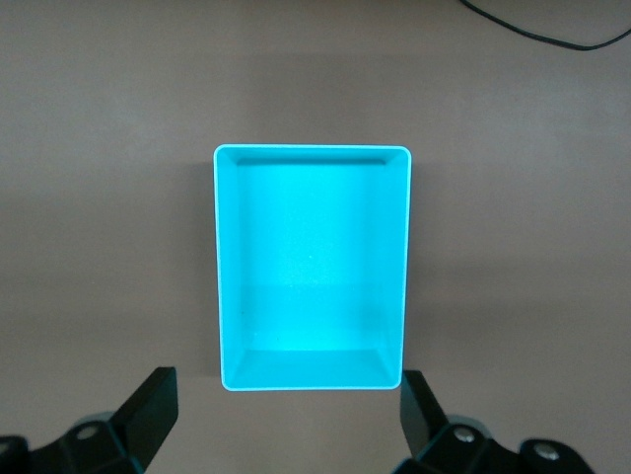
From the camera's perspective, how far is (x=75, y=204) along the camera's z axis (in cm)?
56.2

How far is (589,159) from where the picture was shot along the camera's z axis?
57.3cm

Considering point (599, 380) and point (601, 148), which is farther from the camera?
point (599, 380)

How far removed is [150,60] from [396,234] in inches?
16.66

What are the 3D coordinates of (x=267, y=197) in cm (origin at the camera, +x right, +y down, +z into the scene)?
(-7.4, -6.0, 56.4)

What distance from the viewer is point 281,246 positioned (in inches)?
22.65

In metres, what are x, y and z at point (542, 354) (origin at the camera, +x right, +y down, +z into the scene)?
(0.366, 0.188, 0.615)

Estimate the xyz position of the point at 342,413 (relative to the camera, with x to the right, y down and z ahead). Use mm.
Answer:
(40, 285, 621)

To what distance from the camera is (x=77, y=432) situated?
104 millimetres

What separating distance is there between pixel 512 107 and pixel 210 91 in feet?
1.447

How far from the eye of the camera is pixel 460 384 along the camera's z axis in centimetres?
61.9

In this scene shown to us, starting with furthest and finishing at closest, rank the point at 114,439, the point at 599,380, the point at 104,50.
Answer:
the point at 599,380
the point at 104,50
the point at 114,439

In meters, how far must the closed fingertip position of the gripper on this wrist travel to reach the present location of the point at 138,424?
0.065

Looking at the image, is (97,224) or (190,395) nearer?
(97,224)

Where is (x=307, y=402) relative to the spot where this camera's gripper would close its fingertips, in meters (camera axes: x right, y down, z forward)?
(-0.007, 0.205, 0.453)

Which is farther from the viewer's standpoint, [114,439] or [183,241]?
[183,241]

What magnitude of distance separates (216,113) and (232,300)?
269 millimetres

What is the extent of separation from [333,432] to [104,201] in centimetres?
51.0

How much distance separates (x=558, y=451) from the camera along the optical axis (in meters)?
0.094

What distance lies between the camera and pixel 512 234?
0.586 m

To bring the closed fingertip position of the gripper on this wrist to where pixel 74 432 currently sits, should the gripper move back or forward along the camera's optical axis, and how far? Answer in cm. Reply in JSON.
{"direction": "back", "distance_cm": 6.0}

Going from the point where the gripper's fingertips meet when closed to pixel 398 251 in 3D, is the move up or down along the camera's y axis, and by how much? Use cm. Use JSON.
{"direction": "up", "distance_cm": 4.3}

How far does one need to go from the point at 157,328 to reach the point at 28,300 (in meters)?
0.200

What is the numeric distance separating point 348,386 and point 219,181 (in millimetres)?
312

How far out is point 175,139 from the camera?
552mm

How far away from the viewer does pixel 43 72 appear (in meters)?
0.534

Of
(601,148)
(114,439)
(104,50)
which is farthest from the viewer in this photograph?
(601,148)
